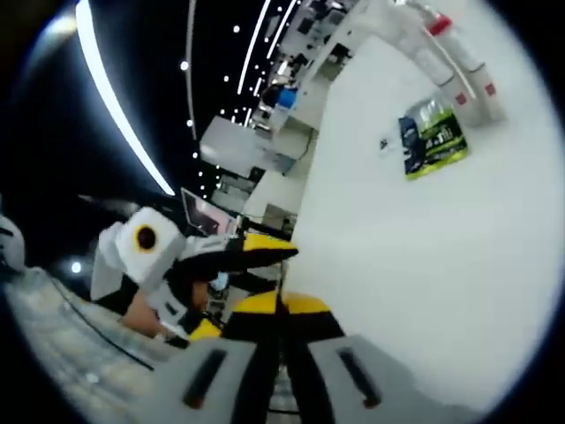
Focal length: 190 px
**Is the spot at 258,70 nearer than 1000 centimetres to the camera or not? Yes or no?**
yes

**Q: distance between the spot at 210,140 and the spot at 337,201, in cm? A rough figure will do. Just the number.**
469

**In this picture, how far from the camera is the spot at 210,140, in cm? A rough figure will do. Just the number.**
428

